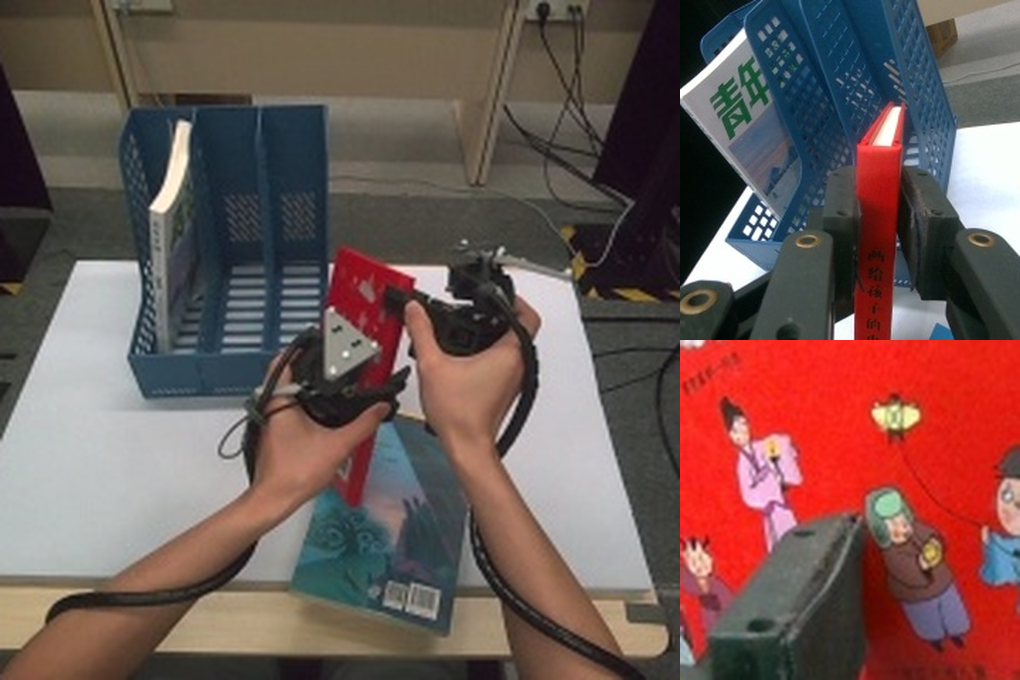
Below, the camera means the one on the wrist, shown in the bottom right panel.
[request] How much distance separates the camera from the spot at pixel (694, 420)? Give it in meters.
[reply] ~0.155 m.
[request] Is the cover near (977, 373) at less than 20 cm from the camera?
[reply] Yes.
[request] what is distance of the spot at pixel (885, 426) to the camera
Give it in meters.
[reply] ~0.102 m.
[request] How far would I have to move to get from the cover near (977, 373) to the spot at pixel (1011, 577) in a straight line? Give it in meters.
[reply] ~0.027 m.
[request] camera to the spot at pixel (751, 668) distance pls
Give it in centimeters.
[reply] ~7.3 cm.
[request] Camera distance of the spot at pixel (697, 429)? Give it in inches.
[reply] ~6.1 in.
